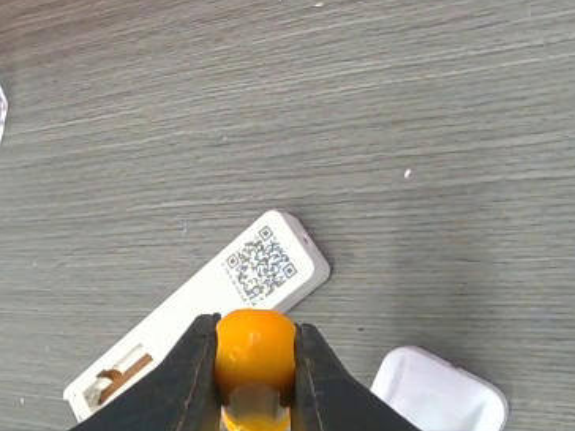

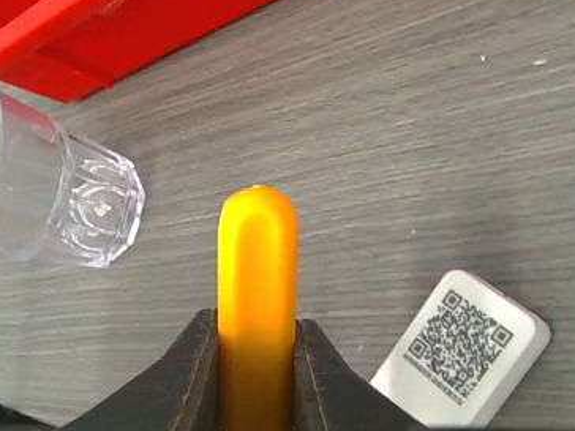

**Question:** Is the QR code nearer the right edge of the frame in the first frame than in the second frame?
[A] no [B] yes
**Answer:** [A] no

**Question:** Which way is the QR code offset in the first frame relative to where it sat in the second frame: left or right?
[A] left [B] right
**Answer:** [A] left

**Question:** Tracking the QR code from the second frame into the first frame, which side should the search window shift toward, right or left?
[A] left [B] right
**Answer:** [A] left

